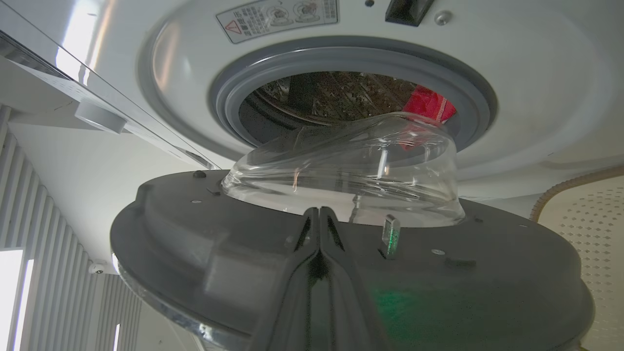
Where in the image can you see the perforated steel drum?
[332,97]

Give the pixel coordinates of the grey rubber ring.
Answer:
(351, 54)

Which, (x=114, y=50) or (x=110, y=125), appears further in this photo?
(x=110, y=125)

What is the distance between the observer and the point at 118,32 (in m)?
0.147

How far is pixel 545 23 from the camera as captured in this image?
4.70 inches

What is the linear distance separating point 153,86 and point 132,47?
71 millimetres

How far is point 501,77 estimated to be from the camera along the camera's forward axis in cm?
16.5

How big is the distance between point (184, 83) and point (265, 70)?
9.6 cm

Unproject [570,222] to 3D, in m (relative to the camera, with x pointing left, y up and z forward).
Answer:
(-0.372, -0.067, 0.324)

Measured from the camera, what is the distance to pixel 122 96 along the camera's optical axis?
0.782ft

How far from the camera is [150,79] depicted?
8.40 inches

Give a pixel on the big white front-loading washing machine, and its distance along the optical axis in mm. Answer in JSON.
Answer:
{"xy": [535, 73], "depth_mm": 155}

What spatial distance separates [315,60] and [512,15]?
116mm

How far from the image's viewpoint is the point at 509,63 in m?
0.151

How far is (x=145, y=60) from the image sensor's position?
0.185 metres

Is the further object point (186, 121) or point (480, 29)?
point (186, 121)

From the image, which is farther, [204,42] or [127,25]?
[204,42]

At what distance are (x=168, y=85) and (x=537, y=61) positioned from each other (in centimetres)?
29.7

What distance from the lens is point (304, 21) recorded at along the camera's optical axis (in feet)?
0.475

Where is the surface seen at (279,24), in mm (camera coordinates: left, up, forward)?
(20, 96, 148)
